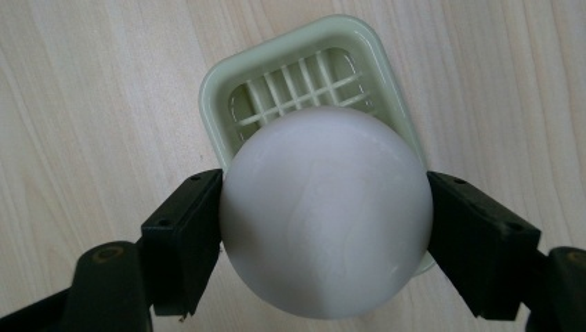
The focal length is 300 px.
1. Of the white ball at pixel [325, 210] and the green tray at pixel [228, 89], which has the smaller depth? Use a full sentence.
When the white ball at pixel [325, 210] and the green tray at pixel [228, 89] are compared by distance to the camera, the closer is the white ball.
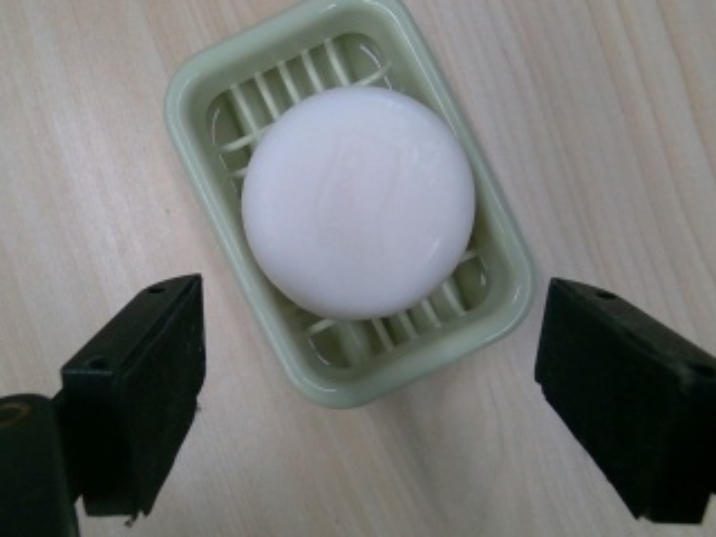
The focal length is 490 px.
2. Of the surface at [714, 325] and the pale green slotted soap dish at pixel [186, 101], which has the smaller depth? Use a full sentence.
When the surface at [714, 325] and the pale green slotted soap dish at pixel [186, 101] are compared by distance to the camera, the closer is the pale green slotted soap dish at pixel [186, 101].
